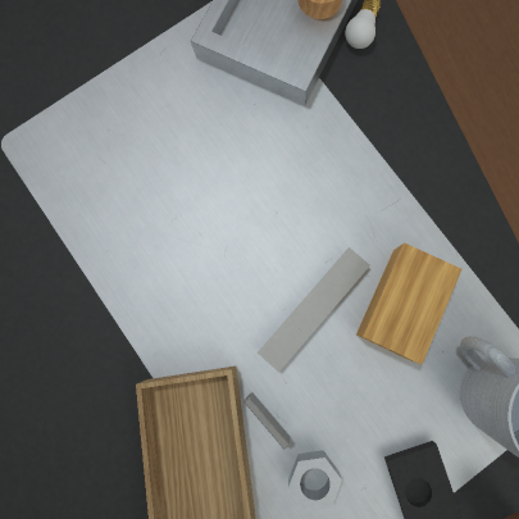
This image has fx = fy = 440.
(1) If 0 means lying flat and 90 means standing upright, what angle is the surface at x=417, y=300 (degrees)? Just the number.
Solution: 0
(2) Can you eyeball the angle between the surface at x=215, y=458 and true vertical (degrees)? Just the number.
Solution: 90
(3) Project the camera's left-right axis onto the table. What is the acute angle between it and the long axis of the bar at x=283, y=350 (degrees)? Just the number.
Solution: 48
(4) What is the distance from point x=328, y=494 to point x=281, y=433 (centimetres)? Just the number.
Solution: 6.2
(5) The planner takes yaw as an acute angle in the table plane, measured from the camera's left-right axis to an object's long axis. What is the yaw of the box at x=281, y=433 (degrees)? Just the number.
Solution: 49
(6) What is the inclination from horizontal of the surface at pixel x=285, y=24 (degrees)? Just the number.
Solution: 0
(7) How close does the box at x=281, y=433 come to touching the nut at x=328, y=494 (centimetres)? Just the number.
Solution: 1.6
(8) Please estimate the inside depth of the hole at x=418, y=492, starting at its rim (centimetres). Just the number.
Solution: 0.8
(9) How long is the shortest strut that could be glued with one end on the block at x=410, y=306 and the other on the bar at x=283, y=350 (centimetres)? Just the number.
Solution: 1.5
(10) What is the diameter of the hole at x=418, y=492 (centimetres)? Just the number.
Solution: 2.3
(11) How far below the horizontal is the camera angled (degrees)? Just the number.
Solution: 81
